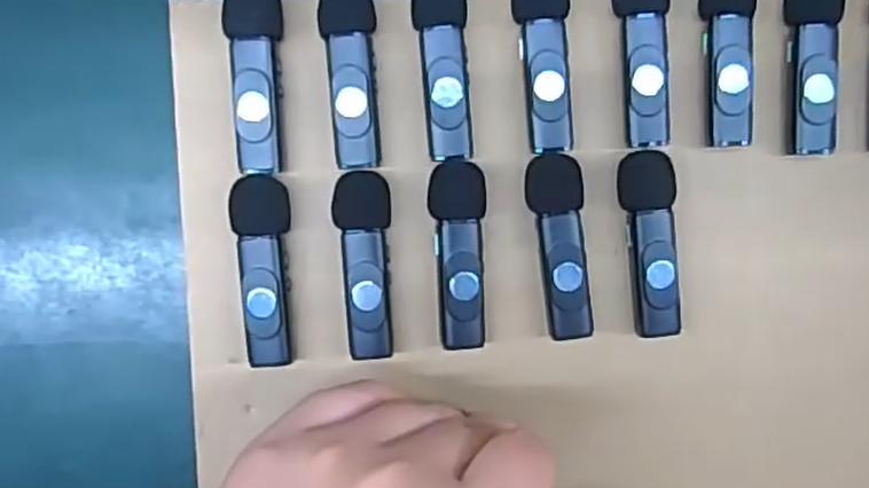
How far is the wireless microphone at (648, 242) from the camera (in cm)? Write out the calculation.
Edge pixels: (645, 149), (651, 337)
Real size across the view ≈ 6.7 cm
Size in pixels = √((651 - 645)² + (337 - 149)²) = 188 px
Focal length ≈ 790 px
Depth = focal length · real size / size in pixels = 790 · 6.7 / 188 = 28.2 cm
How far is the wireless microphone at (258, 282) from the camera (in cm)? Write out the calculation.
Edge pixels: (258, 173), (271, 366)
Real size across the view ≈ 6.6 cm
Size in pixels = √((271 - 258)² + (366 - 173)²) = 193 px
Depth = focal length · real size / size in pixels = 790 · 6.6 / 193 = 27.0 cm
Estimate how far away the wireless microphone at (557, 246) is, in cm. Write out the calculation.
Edge pixels: (551, 152), (564, 340)
Real size across the view ≈ 6.7 cm
Size in pixels = √((564 - 551)² + (340 - 152)²) = 188 px
Depth = focal length · real size / size in pixels = 790 · 6.7 / 188 = 28.2 cm
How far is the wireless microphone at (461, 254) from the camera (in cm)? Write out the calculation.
Edge pixels: (456, 158), (456, 350)
Real size across the view ≈ 6.7 cm
Size in pixels = 350 - 158 = 192 px
Depth = focal length · real size / size in pixels = 790 · 6.7 / 192 = 27.6 cm
